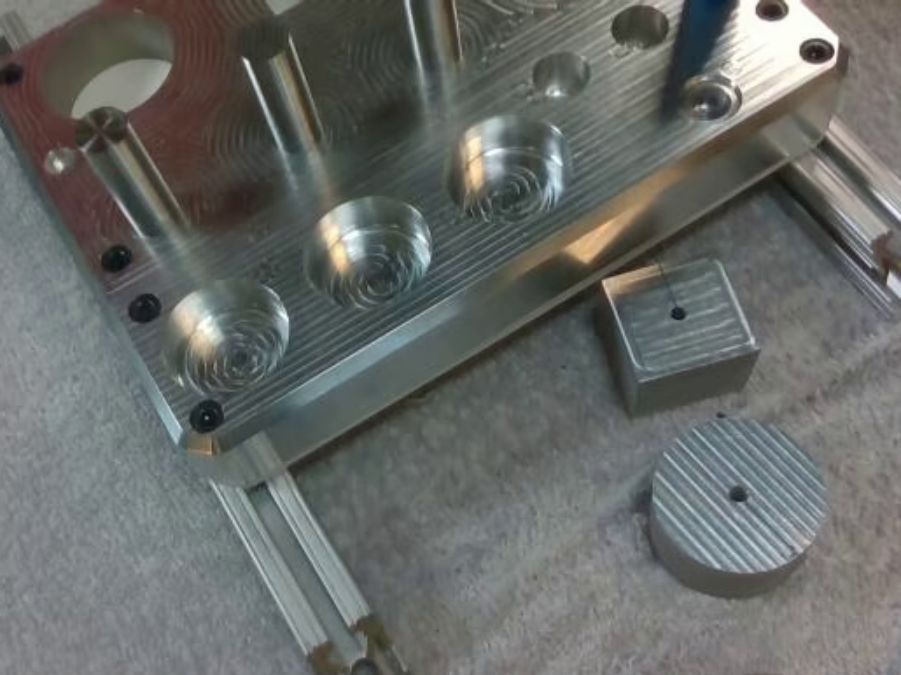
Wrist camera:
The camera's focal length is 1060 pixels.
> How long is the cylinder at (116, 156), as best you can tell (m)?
0.045m.
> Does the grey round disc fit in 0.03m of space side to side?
No.
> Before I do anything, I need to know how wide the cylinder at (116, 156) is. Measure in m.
0.016m.
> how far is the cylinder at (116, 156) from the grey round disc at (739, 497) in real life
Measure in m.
0.210m.
